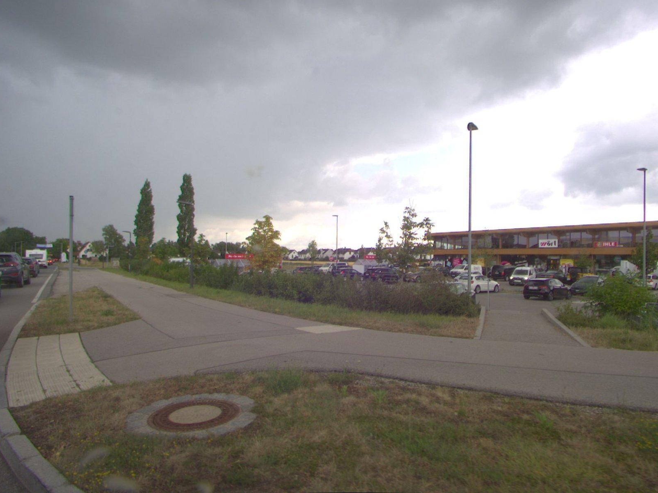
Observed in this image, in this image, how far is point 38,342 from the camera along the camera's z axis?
23.4 ft

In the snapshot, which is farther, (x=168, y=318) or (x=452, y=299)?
(x=452, y=299)

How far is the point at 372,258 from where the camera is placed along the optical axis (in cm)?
5306

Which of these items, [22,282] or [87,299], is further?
[22,282]

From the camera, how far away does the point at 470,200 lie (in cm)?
1739

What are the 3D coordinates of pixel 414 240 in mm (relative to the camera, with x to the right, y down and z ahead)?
(3411, -250, 15915)

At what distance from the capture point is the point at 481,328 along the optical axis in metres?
8.37

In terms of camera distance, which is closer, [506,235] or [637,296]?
[637,296]

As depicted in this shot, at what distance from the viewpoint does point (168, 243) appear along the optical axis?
168 ft

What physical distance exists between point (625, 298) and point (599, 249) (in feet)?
179

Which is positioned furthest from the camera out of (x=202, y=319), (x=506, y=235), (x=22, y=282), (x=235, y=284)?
(x=506, y=235)

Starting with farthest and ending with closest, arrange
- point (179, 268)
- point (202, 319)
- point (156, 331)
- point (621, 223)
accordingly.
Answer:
point (621, 223), point (179, 268), point (202, 319), point (156, 331)

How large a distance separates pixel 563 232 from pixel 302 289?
67.0 m

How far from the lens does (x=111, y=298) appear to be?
46.5 feet

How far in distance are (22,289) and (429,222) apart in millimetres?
17654

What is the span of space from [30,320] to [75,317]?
2.62 feet

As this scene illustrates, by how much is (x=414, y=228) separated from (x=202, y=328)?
9.97 metres

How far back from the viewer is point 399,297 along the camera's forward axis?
11.9 metres

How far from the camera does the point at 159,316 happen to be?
32.3 ft

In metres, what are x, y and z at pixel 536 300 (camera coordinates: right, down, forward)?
(14.14, 3.51, 26.69)

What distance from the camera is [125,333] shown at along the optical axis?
7.67 m

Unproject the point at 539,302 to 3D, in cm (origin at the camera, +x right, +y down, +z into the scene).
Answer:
(1338, 344, 2490)

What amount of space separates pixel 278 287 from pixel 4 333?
39.3ft
